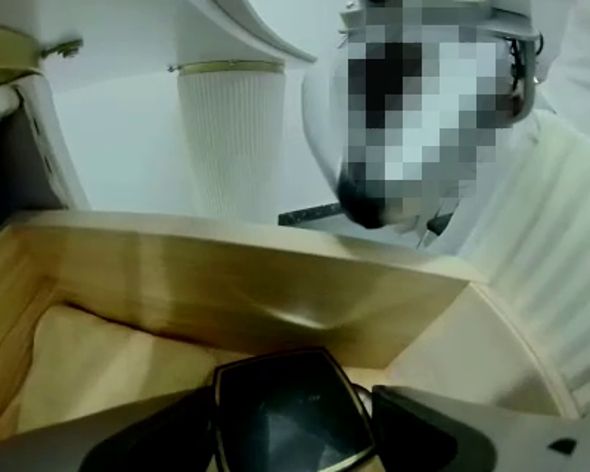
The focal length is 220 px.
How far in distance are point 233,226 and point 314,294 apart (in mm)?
46

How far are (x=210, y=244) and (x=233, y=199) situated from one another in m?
0.582

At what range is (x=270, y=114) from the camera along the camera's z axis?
56.2 centimetres

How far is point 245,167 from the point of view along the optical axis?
0.600 m

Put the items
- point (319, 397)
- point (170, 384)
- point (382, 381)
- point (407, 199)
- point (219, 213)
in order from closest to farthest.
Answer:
point (407, 199) → point (319, 397) → point (170, 384) → point (382, 381) → point (219, 213)

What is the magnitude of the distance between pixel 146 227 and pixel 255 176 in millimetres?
562

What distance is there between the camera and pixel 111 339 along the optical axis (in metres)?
0.122

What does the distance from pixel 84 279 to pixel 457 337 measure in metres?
0.221

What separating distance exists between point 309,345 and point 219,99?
566 millimetres

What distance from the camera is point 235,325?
0.390 ft

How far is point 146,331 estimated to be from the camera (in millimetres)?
136

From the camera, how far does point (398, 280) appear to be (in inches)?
3.47

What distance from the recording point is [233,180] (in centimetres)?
60.8

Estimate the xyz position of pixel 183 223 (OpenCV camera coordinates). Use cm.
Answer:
(-4.8, -0.7, 9.1)

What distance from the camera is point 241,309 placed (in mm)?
109

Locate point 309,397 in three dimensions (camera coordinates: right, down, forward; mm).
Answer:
(7, 75, 86)

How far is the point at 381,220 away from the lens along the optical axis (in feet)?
0.233

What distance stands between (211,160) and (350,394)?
1.998 feet

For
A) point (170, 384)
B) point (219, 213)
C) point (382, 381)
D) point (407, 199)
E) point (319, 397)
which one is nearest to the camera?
point (407, 199)

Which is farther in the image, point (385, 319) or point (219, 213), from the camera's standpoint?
point (219, 213)

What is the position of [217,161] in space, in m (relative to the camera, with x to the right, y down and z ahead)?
(-0.203, -0.202, 0.572)

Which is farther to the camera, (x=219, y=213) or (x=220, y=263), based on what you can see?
(x=219, y=213)

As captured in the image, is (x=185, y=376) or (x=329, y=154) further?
(x=185, y=376)
